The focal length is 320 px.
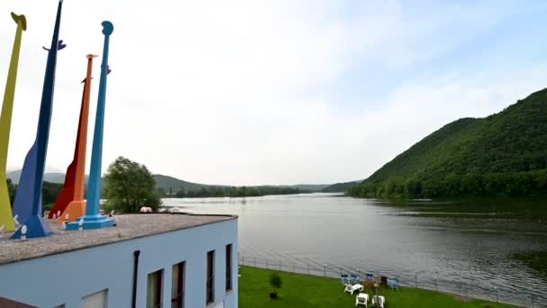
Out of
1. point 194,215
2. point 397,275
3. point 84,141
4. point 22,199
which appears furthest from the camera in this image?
point 397,275

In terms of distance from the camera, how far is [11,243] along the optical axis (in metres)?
8.41

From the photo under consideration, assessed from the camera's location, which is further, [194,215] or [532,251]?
[532,251]

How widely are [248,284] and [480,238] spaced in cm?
4004

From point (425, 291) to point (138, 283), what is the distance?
22.0 m

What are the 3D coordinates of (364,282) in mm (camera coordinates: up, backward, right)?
(-8690, -21922, 6190)

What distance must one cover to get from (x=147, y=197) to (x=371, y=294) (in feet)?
134

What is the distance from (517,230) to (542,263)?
68.3 feet

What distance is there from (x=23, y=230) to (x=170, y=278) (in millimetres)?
4317

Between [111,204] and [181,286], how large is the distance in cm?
4492

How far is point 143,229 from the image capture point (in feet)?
36.4

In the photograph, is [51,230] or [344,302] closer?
[51,230]

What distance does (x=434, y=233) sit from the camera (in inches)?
2109

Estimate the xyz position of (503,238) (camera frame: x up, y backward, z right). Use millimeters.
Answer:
(-12209, -46938, 33362)

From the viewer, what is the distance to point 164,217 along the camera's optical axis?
54.3 ft

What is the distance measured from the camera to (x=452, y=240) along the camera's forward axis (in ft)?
156

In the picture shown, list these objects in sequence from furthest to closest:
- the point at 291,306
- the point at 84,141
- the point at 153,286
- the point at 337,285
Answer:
the point at 337,285, the point at 291,306, the point at 84,141, the point at 153,286

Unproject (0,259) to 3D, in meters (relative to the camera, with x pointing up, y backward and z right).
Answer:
(-1.95, -5.95, -5.03)

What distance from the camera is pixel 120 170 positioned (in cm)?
5169

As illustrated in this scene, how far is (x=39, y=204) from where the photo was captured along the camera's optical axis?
10055mm

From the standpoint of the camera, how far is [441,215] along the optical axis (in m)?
75.2

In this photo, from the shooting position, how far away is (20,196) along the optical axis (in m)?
11.7

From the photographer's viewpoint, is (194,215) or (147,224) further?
(194,215)
